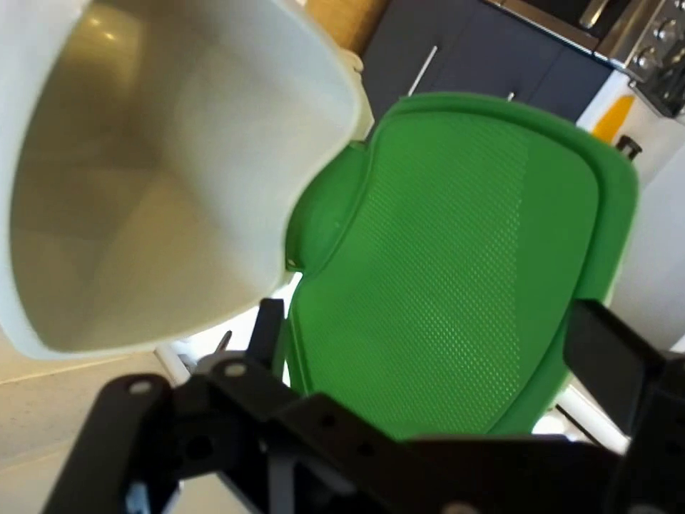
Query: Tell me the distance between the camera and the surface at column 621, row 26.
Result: 1.3 metres
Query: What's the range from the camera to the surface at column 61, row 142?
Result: 0.4 metres
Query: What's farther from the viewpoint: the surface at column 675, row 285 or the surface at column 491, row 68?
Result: the surface at column 675, row 285
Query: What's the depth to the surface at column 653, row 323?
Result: 1.8 metres
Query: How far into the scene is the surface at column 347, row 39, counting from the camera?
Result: 1.8 metres
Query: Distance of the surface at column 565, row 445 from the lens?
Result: 0.1 metres
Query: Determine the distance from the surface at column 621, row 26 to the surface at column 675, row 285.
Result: 0.9 metres
